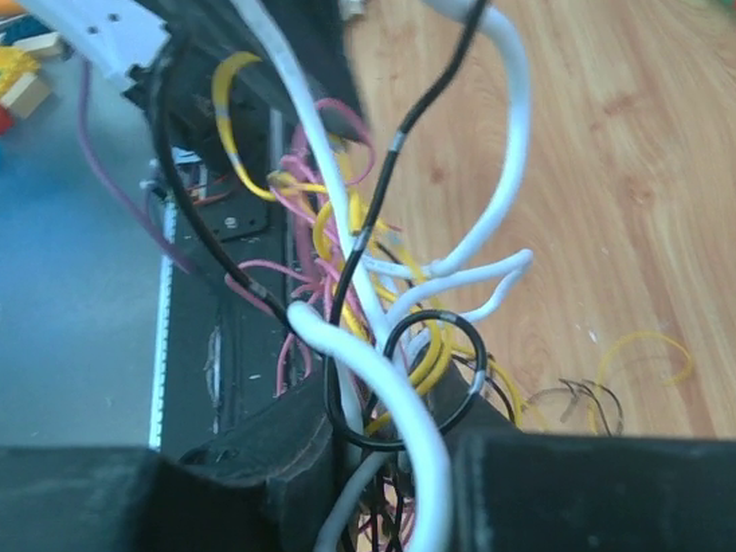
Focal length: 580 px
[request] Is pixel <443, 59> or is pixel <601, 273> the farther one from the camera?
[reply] pixel <443, 59>
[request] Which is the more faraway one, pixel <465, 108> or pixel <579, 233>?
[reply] pixel <465, 108>
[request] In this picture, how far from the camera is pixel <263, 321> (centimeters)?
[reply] 52.1 centimetres
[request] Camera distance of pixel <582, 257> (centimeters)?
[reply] 44.4 centimetres
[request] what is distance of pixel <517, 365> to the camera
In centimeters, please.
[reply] 42.9 centimetres
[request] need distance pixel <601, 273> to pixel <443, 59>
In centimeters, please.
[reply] 27.3 centimetres
